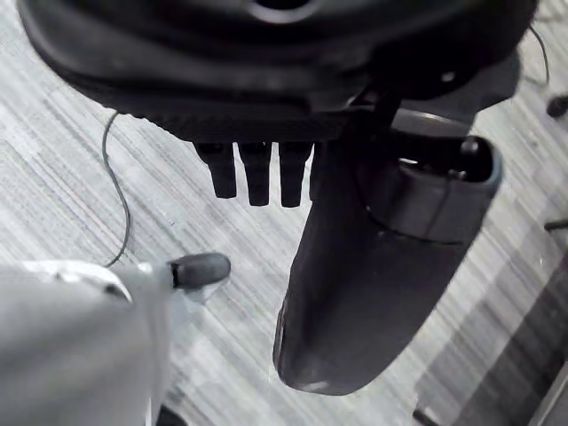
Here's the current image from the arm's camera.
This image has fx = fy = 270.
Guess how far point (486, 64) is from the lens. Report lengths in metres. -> 0.041
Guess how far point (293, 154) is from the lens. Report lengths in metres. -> 0.118
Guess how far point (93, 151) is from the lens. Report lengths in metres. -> 0.576
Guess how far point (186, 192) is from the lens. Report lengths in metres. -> 0.596
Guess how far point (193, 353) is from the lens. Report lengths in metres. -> 0.570
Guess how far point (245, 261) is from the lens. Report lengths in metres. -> 0.604
